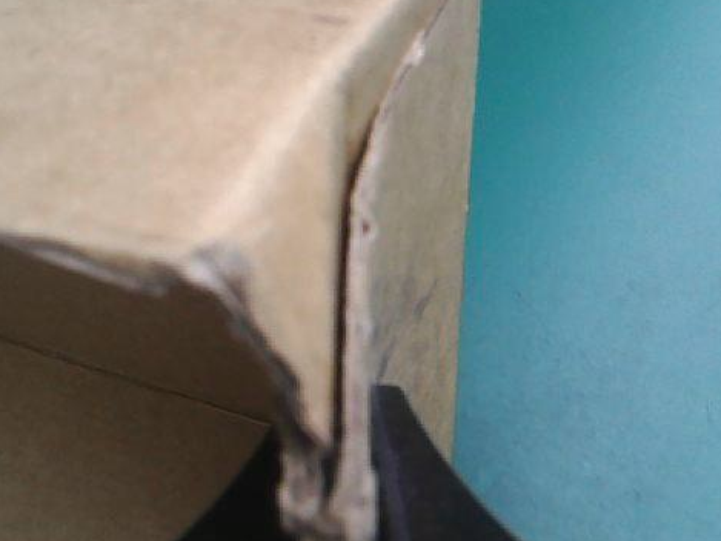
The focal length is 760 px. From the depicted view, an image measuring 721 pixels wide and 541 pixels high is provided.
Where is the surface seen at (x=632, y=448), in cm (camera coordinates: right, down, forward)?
(10.0, 6.5, 28.7)

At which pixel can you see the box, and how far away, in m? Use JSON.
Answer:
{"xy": [125, 92], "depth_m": 0.088}

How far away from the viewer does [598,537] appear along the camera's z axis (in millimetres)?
275

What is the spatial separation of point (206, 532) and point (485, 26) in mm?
362

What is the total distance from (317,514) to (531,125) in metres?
0.305

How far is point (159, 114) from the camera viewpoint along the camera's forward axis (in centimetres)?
8.5

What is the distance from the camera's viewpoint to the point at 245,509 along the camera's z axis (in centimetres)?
8.3

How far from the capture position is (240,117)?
8.4 cm

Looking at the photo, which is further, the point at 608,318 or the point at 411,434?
the point at 608,318

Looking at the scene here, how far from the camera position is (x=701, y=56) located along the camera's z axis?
1.191 feet

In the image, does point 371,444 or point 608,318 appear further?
point 608,318

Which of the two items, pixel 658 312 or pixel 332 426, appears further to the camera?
pixel 658 312

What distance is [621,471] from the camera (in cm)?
28.4

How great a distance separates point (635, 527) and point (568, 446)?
0.034 meters

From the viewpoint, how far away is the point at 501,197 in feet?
1.131

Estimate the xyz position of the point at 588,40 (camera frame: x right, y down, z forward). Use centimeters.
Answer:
(11.3, -11.4, 37.9)

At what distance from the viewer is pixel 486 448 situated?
0.295m

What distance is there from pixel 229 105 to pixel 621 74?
32.1cm
